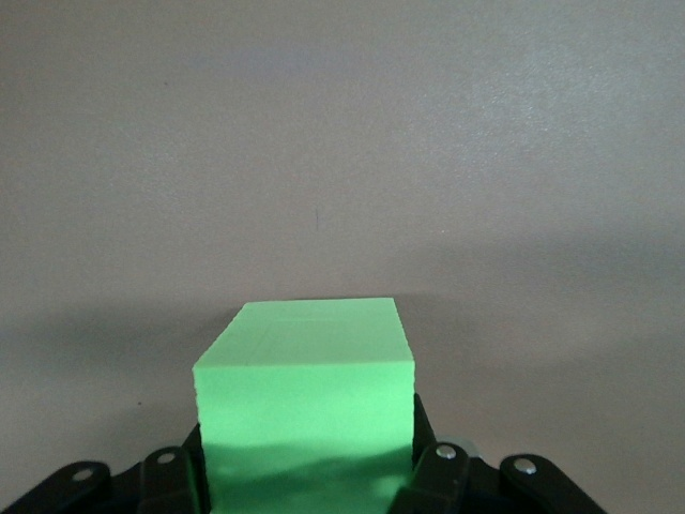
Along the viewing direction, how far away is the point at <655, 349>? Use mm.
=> about 195 mm
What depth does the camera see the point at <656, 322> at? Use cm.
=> about 19.4 cm
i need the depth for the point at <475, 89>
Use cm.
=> about 18.4 cm
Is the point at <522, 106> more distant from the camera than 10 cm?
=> yes
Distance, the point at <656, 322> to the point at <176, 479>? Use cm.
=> about 21.2 cm
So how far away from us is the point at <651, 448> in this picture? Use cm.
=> about 19.9 cm
